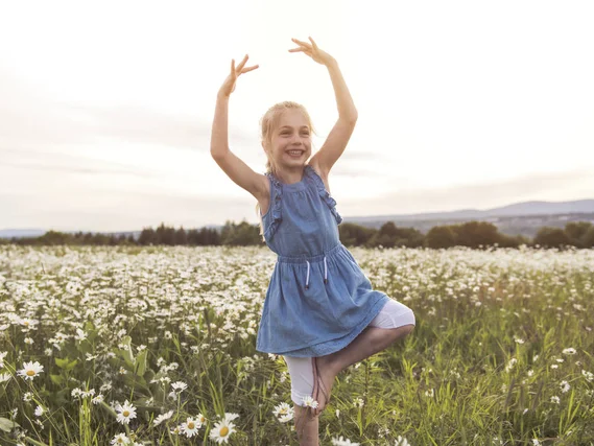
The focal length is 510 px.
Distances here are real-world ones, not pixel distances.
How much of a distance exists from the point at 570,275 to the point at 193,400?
8.44m

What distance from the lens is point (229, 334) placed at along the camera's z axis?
416 centimetres

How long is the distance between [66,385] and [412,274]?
531 centimetres

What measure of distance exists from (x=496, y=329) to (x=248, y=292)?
112 inches

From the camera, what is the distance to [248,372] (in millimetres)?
4015

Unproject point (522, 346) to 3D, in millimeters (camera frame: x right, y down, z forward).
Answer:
(2182, 1192, 4929)

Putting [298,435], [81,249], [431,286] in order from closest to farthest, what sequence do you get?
1. [298,435]
2. [431,286]
3. [81,249]

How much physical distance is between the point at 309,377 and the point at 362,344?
373mm

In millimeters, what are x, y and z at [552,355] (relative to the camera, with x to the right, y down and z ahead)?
(2308, 1196, 4597)

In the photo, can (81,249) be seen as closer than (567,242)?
Yes

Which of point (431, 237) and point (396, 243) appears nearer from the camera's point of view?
point (396, 243)

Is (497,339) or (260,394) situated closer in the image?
(260,394)

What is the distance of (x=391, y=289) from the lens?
679 centimetres

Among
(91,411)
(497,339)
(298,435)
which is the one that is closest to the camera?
(298,435)

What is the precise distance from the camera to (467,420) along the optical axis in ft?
11.2

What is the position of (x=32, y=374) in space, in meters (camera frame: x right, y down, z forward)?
(-1.70, 0.97, 3.27)

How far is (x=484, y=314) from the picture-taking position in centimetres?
627

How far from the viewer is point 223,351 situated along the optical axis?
167 inches

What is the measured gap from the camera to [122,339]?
391cm

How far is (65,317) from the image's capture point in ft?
16.0

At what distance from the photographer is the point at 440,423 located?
132 inches

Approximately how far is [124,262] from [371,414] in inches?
162

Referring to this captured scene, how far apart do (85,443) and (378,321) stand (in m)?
1.88
